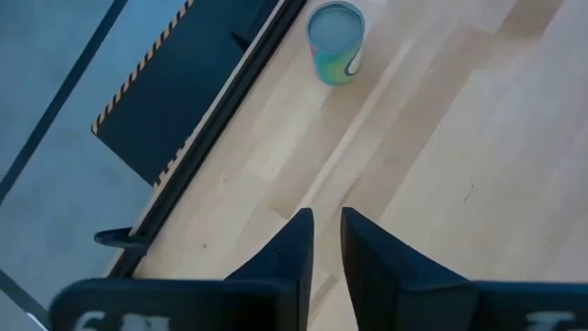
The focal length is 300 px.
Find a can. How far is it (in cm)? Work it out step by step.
Pixel: (335, 27)
Edge pixels: (309, 43), (361, 43)
Size in pixels = 361 - 309 = 52 px
Physical size: about 5.7 cm
Distance from the camera = focal length * physical size / size in pixels = 300 * 5.7 / 52 = 32.9 cm
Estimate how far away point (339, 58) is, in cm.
32.9
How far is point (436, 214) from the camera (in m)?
0.362
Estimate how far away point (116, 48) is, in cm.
146.1
